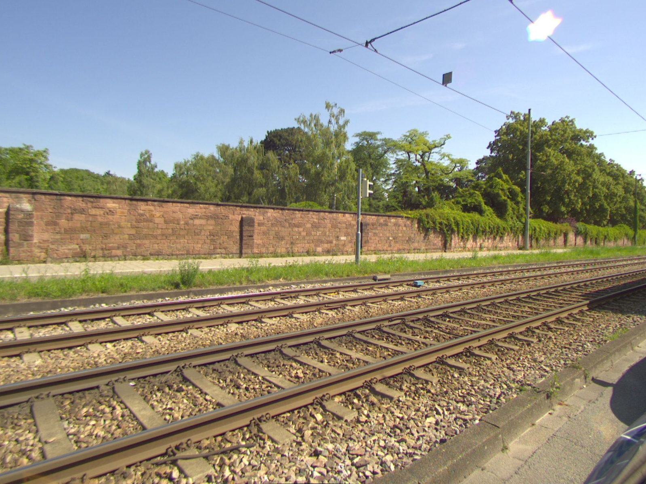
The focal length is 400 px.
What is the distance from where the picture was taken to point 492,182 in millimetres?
32778

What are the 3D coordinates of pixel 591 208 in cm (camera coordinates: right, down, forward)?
(4091, -492, 6229)

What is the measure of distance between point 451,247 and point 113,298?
22.2 m

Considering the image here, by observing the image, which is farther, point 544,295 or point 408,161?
point 408,161

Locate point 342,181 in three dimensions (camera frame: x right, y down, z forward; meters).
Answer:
(1.89, -5.58, 38.60)

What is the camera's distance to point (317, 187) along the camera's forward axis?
4079 cm

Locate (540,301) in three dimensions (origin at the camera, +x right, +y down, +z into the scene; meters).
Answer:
(5.01, 1.31, 9.39)

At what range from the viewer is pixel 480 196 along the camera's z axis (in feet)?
98.2

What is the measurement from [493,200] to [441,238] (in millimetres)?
9849

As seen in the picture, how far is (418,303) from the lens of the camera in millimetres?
8764

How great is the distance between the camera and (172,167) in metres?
66.8

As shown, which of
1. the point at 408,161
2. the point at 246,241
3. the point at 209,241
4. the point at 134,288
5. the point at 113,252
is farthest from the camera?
the point at 408,161

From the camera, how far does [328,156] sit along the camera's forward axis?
124 ft

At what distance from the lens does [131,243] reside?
1307 centimetres

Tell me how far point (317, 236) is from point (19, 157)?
203ft

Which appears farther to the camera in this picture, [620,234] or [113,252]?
[620,234]

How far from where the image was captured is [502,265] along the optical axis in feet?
58.0

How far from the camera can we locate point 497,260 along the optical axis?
713 inches

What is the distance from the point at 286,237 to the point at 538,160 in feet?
138

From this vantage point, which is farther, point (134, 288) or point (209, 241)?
point (209, 241)

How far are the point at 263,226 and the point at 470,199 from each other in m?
19.1

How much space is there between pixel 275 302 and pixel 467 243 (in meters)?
22.0

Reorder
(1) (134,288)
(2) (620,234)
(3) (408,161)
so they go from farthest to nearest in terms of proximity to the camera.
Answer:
(2) (620,234) > (3) (408,161) > (1) (134,288)
